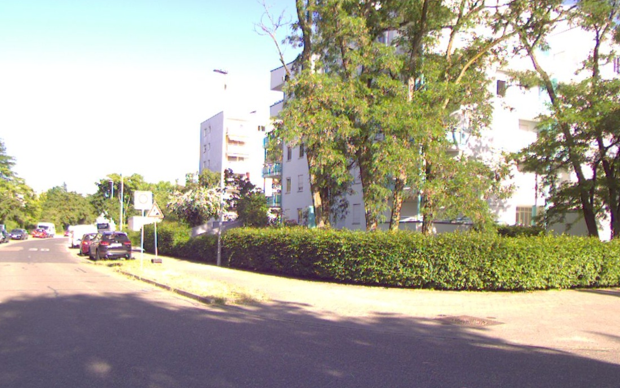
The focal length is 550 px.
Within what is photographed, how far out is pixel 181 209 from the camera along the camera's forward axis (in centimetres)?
5028

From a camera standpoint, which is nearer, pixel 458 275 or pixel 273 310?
pixel 273 310

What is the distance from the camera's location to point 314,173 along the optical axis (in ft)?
73.6

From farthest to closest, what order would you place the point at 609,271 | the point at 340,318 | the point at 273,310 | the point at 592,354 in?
the point at 609,271, the point at 273,310, the point at 340,318, the point at 592,354

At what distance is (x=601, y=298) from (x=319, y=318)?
324 inches

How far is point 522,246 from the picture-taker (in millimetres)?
16131

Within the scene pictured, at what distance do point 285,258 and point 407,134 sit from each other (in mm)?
5869

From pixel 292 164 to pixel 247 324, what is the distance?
3996 centimetres

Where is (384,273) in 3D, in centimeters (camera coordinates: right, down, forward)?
(213, 222, 1627)

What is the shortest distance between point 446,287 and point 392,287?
161 cm

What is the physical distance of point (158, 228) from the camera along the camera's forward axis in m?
34.3

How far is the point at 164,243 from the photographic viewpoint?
3327cm

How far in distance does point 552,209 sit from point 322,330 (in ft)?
74.6

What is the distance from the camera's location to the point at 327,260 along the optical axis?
1754cm

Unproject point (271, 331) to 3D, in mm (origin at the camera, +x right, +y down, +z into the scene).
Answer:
(-619, 2132, 8851)

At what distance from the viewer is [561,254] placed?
1679 centimetres

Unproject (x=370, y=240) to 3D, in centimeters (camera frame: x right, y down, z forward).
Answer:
(173, 131, 1637)

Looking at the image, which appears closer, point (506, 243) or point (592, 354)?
point (592, 354)

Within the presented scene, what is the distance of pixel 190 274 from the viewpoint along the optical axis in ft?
59.3

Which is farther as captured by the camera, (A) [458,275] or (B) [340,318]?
(A) [458,275]

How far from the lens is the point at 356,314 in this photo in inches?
444

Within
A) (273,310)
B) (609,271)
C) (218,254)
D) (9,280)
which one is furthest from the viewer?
(218,254)

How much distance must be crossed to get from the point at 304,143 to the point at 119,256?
10804 mm
